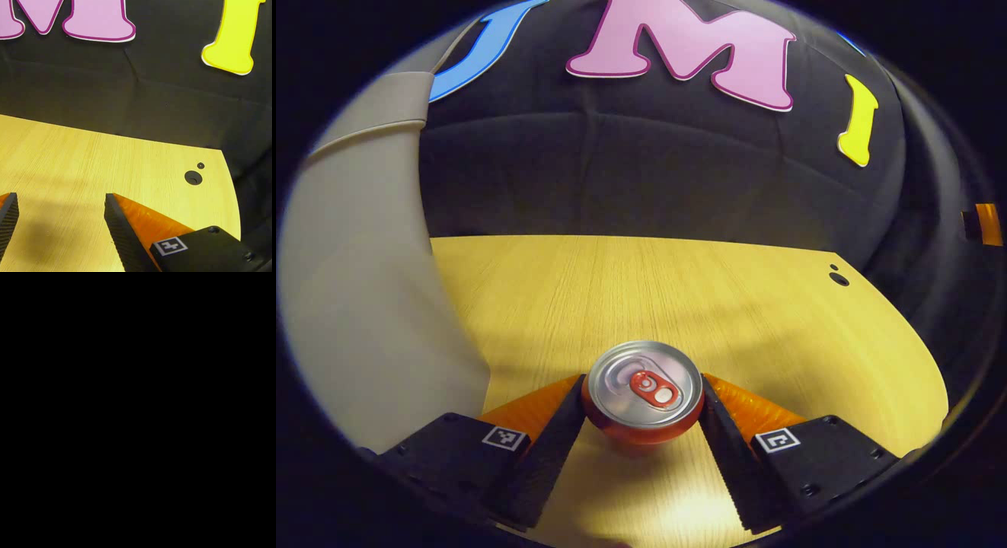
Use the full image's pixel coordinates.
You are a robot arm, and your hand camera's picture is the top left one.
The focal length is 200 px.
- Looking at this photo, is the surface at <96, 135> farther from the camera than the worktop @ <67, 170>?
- Yes
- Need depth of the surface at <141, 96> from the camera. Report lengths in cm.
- 46.7 cm
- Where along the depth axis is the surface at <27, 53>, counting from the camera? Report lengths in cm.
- 35.3 cm
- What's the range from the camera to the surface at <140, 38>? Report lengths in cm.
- 34.8 cm
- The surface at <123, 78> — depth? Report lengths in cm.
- 42.6 cm
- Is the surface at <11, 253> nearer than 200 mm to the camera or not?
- No
